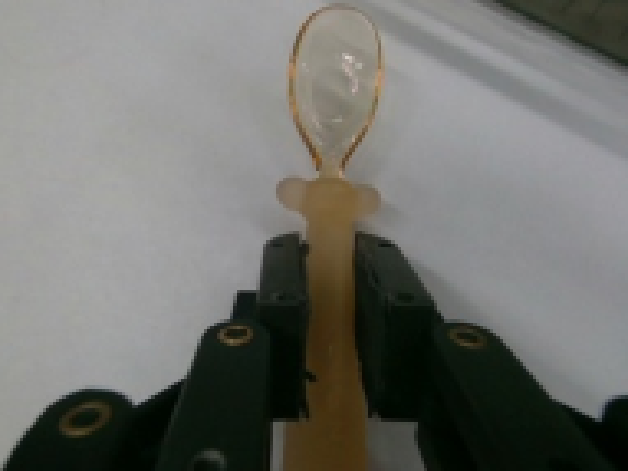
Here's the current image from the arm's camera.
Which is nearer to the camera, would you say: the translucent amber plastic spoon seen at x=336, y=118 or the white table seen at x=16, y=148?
translucent amber plastic spoon
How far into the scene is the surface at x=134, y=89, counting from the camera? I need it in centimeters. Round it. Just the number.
14
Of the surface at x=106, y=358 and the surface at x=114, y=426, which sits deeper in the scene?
surface at x=106, y=358
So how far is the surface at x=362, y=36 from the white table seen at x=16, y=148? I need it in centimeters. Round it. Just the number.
11
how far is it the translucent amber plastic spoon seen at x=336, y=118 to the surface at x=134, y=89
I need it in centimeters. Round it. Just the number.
7
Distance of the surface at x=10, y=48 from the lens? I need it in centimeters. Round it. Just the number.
14
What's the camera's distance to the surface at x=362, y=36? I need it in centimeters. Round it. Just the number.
12
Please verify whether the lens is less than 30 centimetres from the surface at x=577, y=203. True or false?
true
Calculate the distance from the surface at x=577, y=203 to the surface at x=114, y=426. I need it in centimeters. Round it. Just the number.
13
